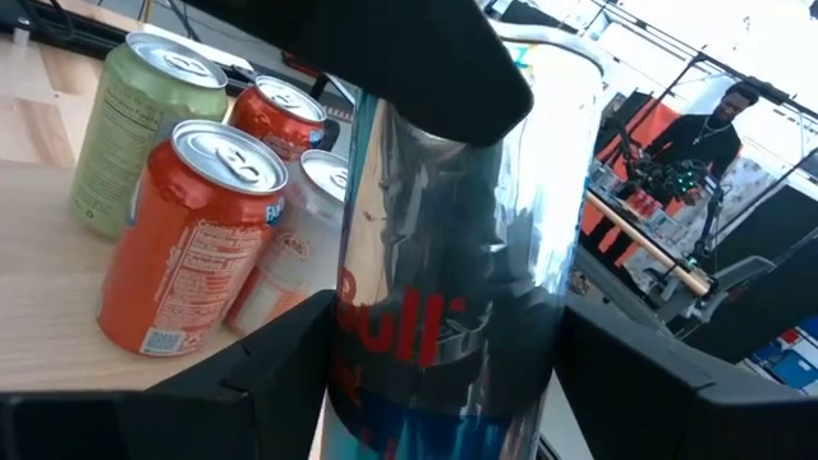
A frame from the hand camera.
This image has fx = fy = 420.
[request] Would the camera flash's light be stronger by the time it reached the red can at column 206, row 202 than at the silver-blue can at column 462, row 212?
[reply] no
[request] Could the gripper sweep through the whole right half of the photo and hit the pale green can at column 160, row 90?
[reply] no
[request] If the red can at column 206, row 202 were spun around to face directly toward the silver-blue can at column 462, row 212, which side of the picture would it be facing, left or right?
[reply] right
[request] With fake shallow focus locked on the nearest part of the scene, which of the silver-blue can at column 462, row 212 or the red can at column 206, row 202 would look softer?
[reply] the red can
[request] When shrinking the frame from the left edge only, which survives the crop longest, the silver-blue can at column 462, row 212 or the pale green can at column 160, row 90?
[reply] the silver-blue can
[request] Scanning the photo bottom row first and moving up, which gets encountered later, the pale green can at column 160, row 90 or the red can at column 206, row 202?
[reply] the pale green can
